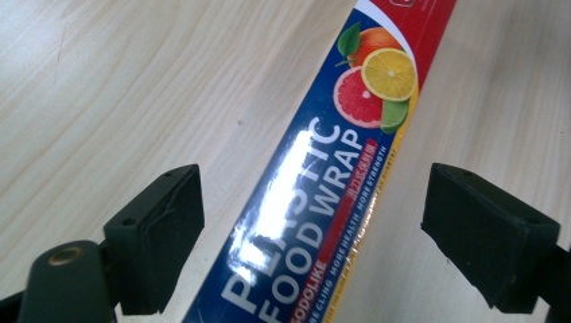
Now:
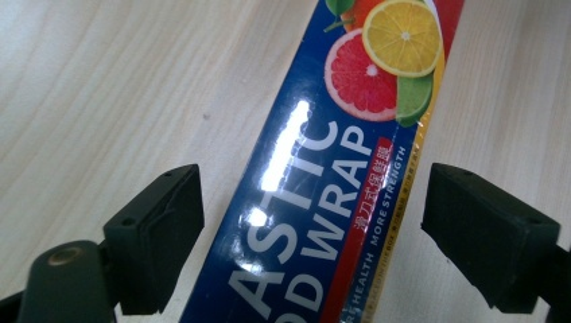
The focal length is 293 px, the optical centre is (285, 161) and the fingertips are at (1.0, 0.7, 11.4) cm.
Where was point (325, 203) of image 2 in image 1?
[328, 178]
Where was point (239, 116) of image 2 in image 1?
[264, 125]
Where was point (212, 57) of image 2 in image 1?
[248, 79]
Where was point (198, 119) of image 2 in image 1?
[234, 124]
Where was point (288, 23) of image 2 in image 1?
[308, 59]
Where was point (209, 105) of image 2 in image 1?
[243, 114]
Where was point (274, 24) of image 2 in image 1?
[297, 59]
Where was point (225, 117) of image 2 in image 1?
[254, 125]
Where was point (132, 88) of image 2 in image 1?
[186, 96]
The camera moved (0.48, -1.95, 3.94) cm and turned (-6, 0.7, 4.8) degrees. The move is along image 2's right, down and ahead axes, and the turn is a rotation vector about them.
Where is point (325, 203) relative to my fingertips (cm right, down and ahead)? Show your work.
Same point in image 1: (328, 178)
Lens distortion: small
With the camera's turn undone = (328, 178) rotated by (6, -0.7, -4.8) degrees = (324, 144)
Parallax in y = 144 - 203 = -59 px
Pixels from centre = 144 - 161 = -17 px
Depth = (focal length * move down - pixels from centre * move ahead) / parallax = (293 * (-1.95) - (-17) * 3.94) / (-59) = (-571.35 - (-66.98)) / (-59) = -504.37 / (-59) = 8.5 cm
Right of the camera = (x - centre x) * depth / focal length = (325 - 285) * 8.5 / 293 = 1.2 cm
Down from the camera = (y - centre y) * depth / focal length = (203 - 161) * 8.5 / 293 = 1.2 cm
Offset = (right, down, depth) - fingertips = (1.2, 1.2, 8.5) - (1.0, 0.7, 11.4) = (0.2, 0.5, -2.9) cm
Would the fingertips close on that exact spot? maybe
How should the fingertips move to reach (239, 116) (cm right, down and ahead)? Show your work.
Same point in image 1: (264, 125)
Lens distortion: small
With the camera's turn undone = (264, 125) rotated by (6, -0.7, -4.8) degrees = (256, 95)
Parallax in y = 95 - 116 = -21 px
Pixels from centre = 95 - 161 = -66 px
Depth = (focal length * move down - pixels from centre * move ahead) / parallax = (293 * (-1.95) - (-66) * 3.94) / (-21) = (-571.35 - (-260.04)) / (-21) = -311.31 / (-21) = 14.8 cm
Right of the camera = (x - centre x) * depth / focal length = (239 - 285) * 14.8 / 293 = -2.3 cm
Down from the camera = (y - centre y) * depth / focal length = (116 - 161) * 14.8 / 293 = -2.3 cm
Offset = (right, down, depth) - fingertips = (-2.3, -2.3, 14.8) - (1.0, 0.7, 11.4) = (-3.3, -3.0, 3.4) cm
Would the fingertips close on that exact spot? no
